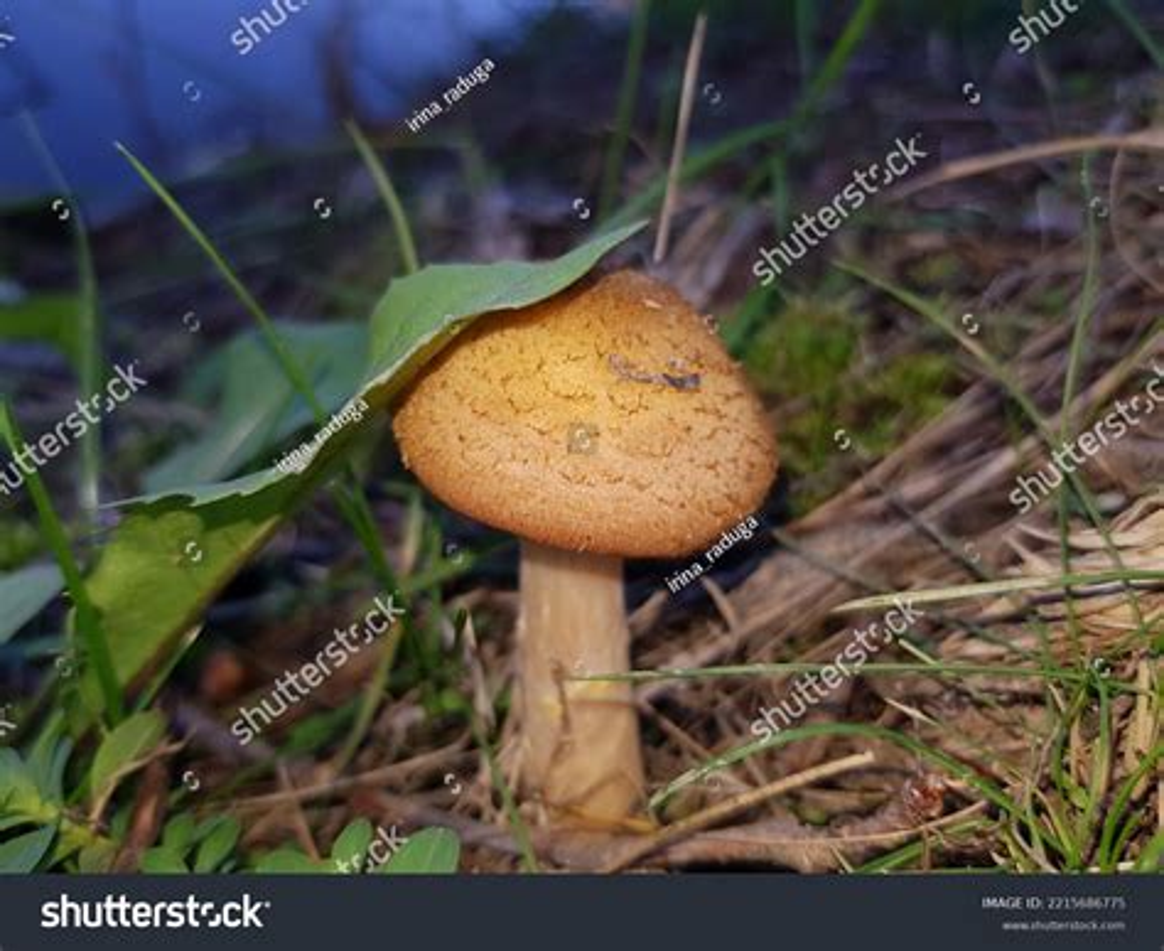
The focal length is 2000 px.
<question>Length of the twig at (735, 809), in mm?</question>
<answer>45 millimetres</answer>
<question>Length of the mushroom, in mm?</question>
<answer>79 millimetres</answer>
<question>Length of the mushroom stem, in mm?</question>
<answer>44 millimetres</answer>
